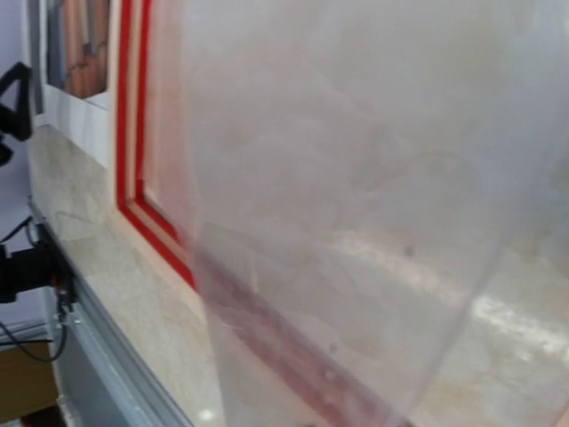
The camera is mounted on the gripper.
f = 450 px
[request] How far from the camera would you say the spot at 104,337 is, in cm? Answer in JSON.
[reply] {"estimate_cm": 51.2}
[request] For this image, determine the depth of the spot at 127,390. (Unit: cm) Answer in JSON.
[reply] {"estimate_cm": 46.8}
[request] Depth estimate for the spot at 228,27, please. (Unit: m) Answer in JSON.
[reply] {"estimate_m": 0.217}
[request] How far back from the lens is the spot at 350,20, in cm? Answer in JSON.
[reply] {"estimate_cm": 15.8}
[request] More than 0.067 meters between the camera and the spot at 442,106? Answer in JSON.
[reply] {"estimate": true}
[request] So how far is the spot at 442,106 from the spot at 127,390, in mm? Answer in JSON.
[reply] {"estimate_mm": 459}
